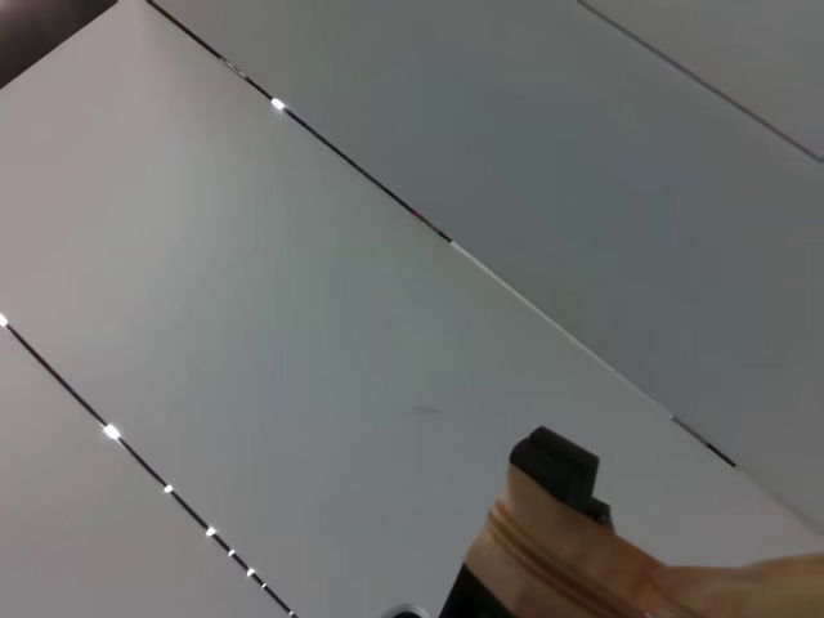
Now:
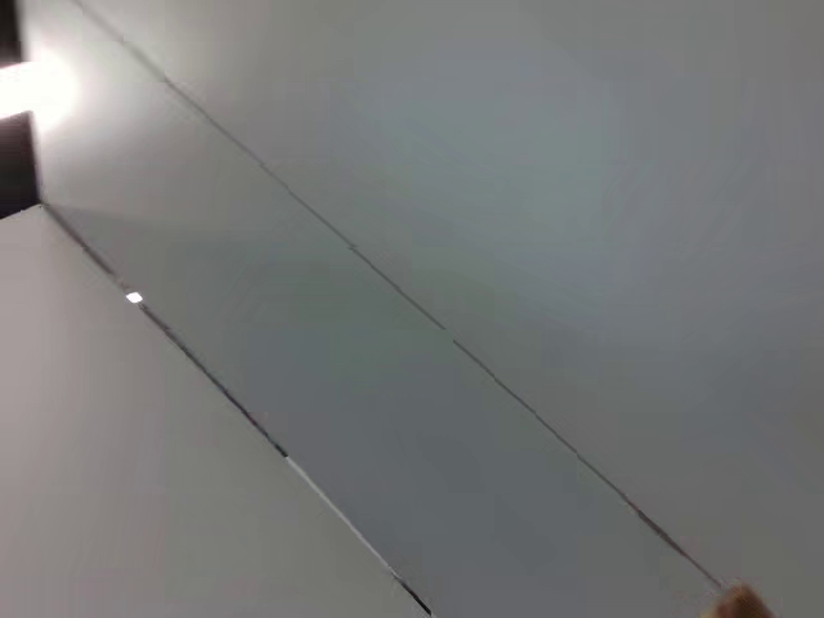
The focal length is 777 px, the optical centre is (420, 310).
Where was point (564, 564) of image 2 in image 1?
[804, 317]
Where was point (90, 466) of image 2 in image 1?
[240, 270]
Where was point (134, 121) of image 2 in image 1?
out of view
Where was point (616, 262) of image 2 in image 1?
out of view
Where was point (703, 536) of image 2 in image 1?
out of view
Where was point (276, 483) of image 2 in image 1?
[436, 265]
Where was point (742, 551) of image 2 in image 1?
out of view
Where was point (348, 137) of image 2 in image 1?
out of view
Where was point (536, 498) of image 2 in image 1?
[763, 241]
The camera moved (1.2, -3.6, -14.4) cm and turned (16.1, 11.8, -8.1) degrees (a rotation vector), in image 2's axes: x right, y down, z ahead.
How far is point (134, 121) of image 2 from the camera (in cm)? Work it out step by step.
Same point in image 1: out of view, so can't triangulate
Depth ≈ 88.5 cm
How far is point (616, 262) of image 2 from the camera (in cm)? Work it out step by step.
Same point in image 1: out of view, so can't triangulate
Depth ≈ 54.0 cm
